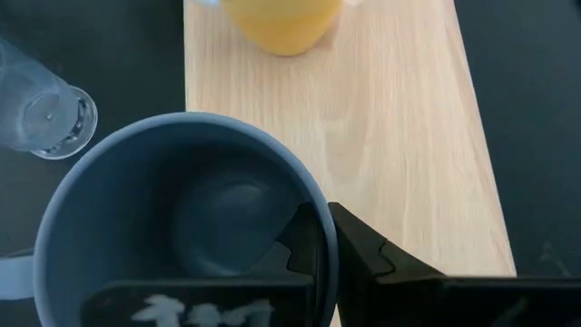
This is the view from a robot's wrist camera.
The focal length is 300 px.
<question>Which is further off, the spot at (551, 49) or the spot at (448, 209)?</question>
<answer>My answer is the spot at (551, 49).</answer>
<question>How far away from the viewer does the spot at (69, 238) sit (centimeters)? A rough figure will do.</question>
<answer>That's 9 cm.</answer>
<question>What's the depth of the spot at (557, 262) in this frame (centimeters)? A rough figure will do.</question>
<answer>21 cm from the camera.</answer>
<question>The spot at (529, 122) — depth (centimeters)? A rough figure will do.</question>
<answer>Depth: 24 cm.</answer>
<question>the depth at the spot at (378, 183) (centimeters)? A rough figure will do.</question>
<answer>Roughly 19 cm from the viewpoint.</answer>
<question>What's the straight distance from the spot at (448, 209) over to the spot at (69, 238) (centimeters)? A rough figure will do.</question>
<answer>I get 19 cm.</answer>
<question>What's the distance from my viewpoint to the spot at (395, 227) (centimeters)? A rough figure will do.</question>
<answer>Close to 18 cm.</answer>
